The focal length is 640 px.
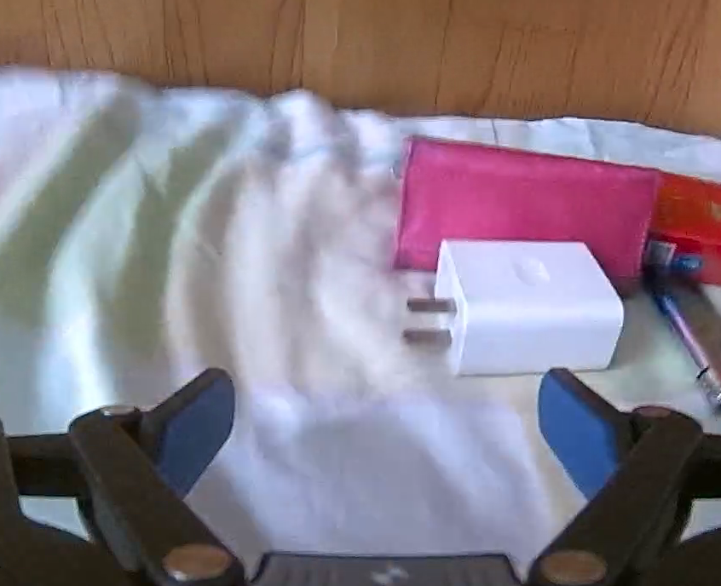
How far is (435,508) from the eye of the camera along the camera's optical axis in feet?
0.544

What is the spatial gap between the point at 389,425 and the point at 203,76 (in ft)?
0.988

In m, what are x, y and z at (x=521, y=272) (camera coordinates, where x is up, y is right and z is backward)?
(0.006, 0.055, -0.213)

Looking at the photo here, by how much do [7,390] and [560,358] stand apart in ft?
0.585

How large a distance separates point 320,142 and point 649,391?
21.2 cm

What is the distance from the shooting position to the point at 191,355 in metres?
0.201

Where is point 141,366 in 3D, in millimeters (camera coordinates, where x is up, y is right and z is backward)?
(-24, -68, -189)

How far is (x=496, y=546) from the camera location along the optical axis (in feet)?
0.509

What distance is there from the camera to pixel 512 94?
0.409m

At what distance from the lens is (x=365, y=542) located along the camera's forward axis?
156 millimetres

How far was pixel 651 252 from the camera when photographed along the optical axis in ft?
0.819

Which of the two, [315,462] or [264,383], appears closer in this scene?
[315,462]

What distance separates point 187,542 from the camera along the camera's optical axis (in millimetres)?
66

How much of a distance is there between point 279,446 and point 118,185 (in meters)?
0.150

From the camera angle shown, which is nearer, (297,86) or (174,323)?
(174,323)

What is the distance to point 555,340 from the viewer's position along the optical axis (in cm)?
20.4

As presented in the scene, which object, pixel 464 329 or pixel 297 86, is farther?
pixel 297 86
